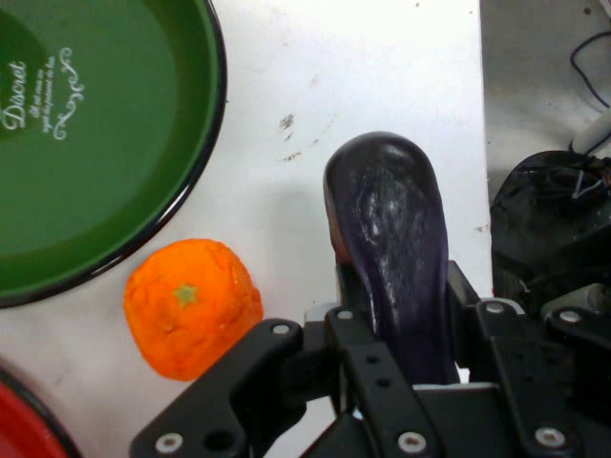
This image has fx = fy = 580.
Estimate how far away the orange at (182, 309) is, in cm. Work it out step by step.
Actual size ≈ 5.8 cm
Edges: (138, 349), (239, 258)
Size in pixels = sqrt((239 - 138)^2 + (349 - 258)^2) = 136 px
Distance from the camera = focal length * actual size / size in pixels = 580 * 5.8 / 136 = 24.7 cm
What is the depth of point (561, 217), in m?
0.72
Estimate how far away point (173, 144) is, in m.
0.29
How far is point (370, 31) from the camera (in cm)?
32.5
